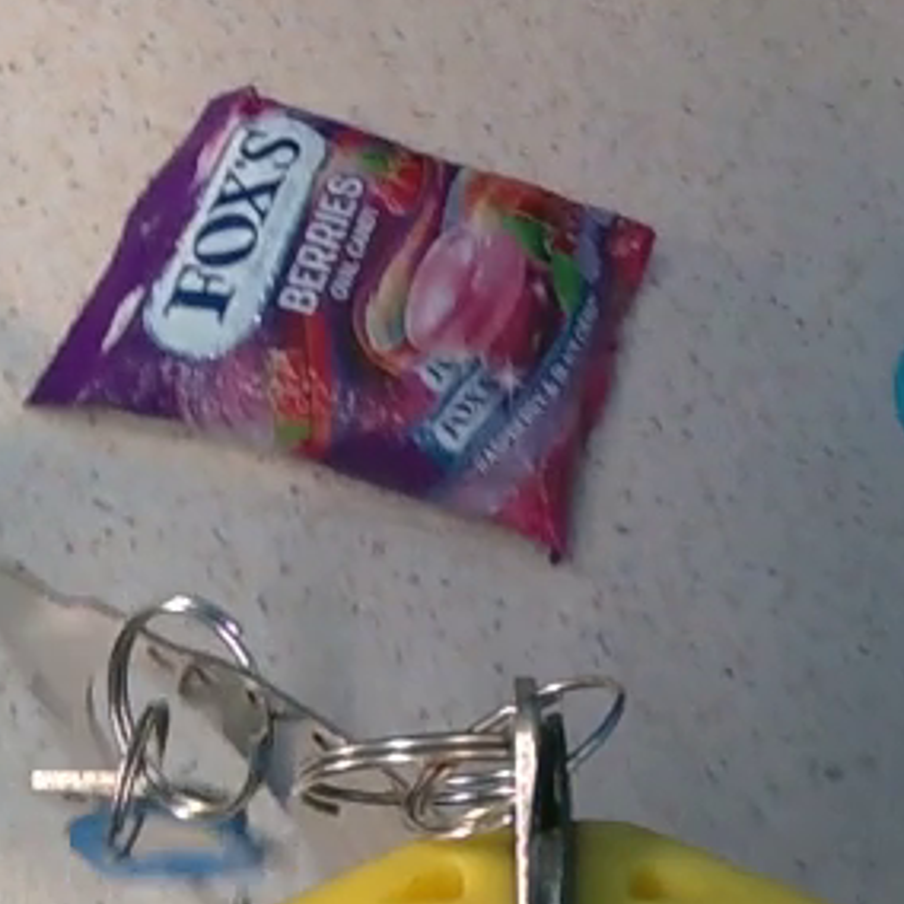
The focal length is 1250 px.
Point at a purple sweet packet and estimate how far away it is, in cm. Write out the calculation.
Location: (345, 319)
Opposite edges: (118, 240), (609, 385)
Size in pixels = √((609 - 118)² + (385 - 240)²) = 512 px
Physical size ≈ 16.4 cm
Depth = focal length × physical size / size in pixels = 1250 × 16.4 / 512 = 40.0 cm
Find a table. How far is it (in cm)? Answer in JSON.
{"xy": [784, 33], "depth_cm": 53.0}
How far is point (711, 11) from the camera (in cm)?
52.8
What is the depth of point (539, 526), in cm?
36.7
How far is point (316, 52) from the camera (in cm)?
46.8
